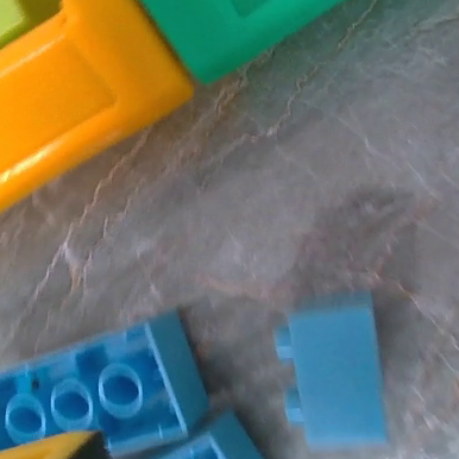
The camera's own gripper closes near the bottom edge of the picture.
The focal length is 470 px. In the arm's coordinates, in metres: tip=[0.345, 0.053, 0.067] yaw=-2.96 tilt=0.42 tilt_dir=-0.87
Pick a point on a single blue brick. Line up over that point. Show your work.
Single blue brick: pixel (337, 368)
Where the gripper would land: (300, 422)
Error right in the picture ≈ 0.009 m
Error up in the picture ≈ 0.014 m
Picture right, in the arm's axes = (cos(yaw), sin(yaw)) = (cos(-2.96), sin(-2.96)) = (-0.984, -0.181)
Picture up, in the arm's axes = (-sin(yaw), cos(yaw)) = (0.181, -0.984)
Move = error right × picture right + error up × picture up = 0.009 × (-0.984, -0.181) + 0.014 × (0.181, -0.984) = (-0.006, -0.015) m
Target = tip + move = (0.345, 0.053) + (-0.006, -0.015) = (0.339, 0.038) m
Distance to move = √((-0.006)² + (-0.015)²) = 0.016 m
Lined up to begin with (within 0.02 m)? 0.016 < 0.02, so yes
